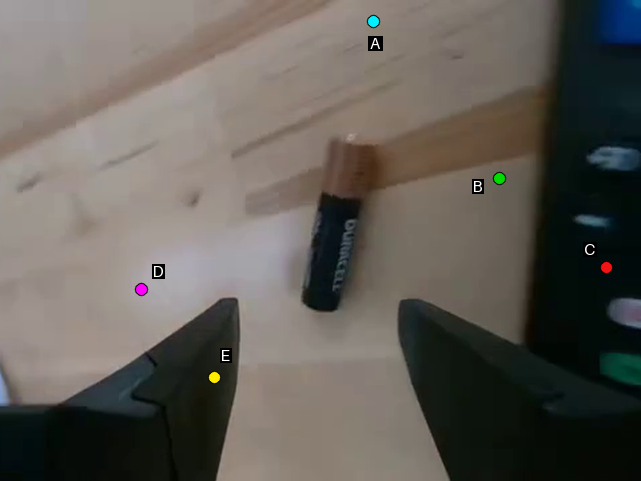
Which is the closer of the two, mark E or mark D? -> Mark E
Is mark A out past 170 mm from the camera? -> No
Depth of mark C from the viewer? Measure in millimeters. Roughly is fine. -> 78 mm
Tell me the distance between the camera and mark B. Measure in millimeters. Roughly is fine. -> 95 mm
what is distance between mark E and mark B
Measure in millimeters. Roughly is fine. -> 71 mm
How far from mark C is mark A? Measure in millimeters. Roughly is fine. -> 66 mm
